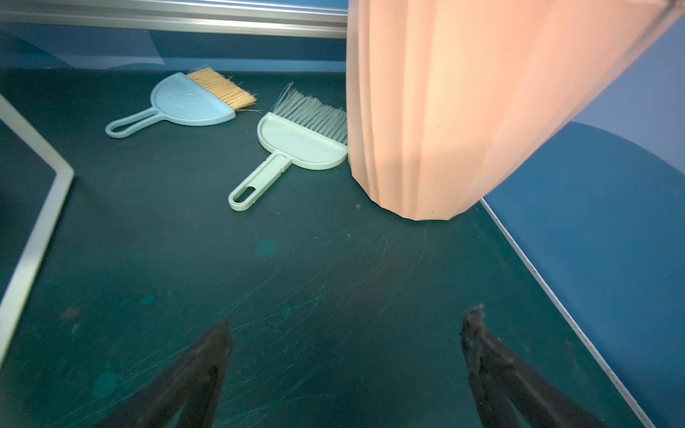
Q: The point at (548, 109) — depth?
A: 14.2 centimetres
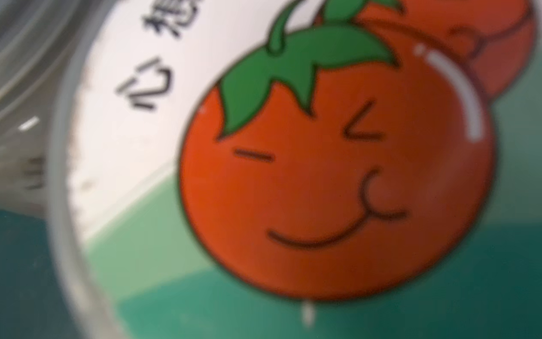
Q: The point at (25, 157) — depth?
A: 7.8 centimetres
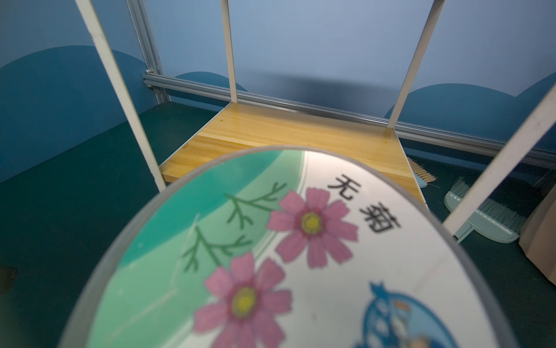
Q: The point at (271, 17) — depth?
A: 50.3 centimetres
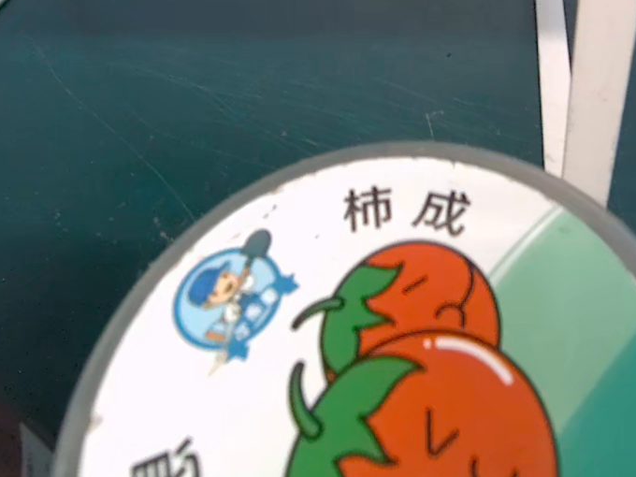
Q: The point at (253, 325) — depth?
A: 9.5 centimetres
